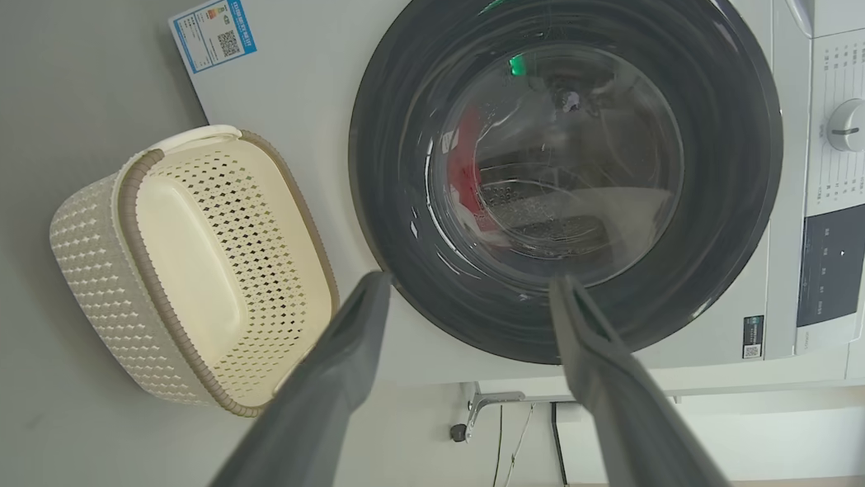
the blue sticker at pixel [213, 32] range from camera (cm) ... 41.6
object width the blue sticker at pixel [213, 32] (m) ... 0.058
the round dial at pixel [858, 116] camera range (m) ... 0.342
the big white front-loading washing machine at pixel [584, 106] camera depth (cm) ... 43.2
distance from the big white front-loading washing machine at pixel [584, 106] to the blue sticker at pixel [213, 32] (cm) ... 40.2
